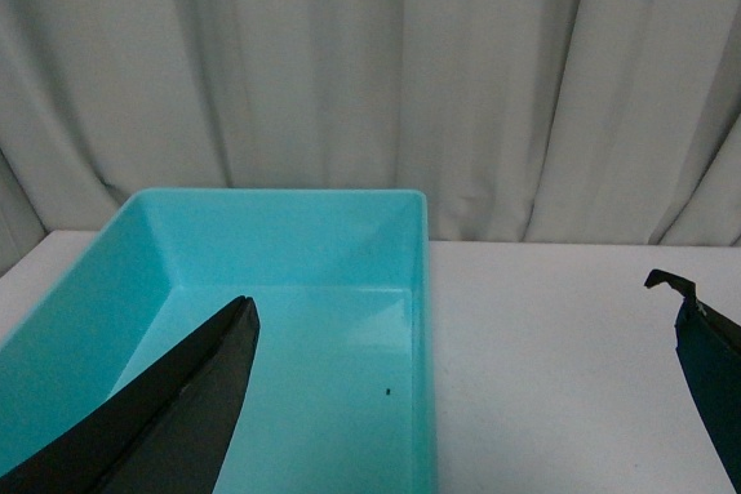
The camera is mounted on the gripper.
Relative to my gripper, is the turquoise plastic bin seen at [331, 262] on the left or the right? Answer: Left
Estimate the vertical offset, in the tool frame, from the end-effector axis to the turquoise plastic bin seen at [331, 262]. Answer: Down: 8.4 in
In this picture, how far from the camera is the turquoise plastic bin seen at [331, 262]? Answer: Approximately 18.0 in
